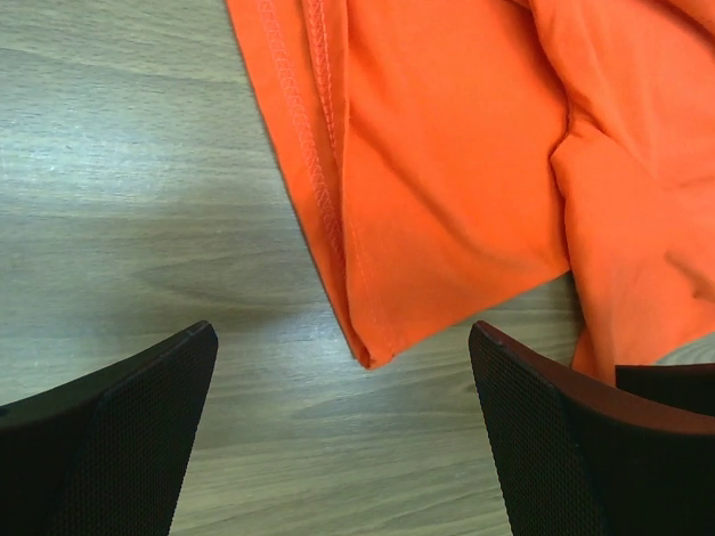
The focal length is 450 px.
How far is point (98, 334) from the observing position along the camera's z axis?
0.584 feet

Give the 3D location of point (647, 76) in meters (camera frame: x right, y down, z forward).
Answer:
(0.173, -0.114, 0.266)

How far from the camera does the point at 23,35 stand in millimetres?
157

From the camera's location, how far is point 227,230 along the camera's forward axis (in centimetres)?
19.1

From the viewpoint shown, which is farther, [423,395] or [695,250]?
[695,250]

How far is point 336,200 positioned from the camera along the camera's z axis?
8.13 inches

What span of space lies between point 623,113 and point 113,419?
29.6 centimetres

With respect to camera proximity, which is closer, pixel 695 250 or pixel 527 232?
pixel 527 232

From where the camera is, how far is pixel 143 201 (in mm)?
178

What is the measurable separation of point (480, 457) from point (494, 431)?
0.154 metres

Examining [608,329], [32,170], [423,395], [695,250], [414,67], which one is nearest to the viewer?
[32,170]

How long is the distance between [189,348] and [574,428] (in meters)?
0.099

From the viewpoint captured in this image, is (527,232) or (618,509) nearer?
(618,509)

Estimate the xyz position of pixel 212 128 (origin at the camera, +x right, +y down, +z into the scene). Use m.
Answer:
(-0.059, -0.057, 0.184)

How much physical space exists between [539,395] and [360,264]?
0.423ft

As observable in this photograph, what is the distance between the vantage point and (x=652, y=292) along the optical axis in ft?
0.959

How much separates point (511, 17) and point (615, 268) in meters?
0.156

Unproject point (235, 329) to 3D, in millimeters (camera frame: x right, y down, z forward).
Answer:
(-54, 27, 198)

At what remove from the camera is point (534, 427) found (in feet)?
0.310

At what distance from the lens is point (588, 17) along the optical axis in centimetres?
24.1

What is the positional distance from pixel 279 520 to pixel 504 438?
0.152 metres

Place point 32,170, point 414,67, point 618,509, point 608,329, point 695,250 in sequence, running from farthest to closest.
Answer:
point 695,250 > point 608,329 > point 414,67 > point 32,170 > point 618,509

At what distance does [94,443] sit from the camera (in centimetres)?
8.2
